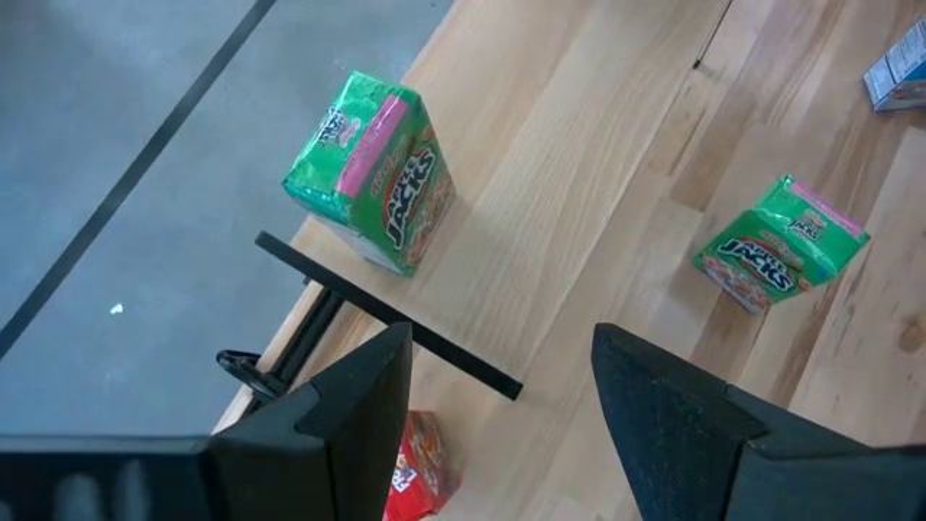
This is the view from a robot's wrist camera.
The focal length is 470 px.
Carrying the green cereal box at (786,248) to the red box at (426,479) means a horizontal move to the left in the frame.
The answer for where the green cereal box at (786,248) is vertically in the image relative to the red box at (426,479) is up.
